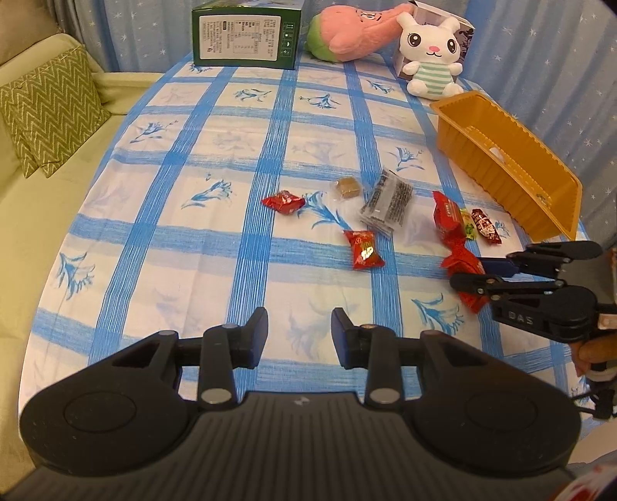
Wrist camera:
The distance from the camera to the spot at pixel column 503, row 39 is 0.508m.
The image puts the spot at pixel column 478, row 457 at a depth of 0.035m.
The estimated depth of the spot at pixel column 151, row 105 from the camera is 0.371m.
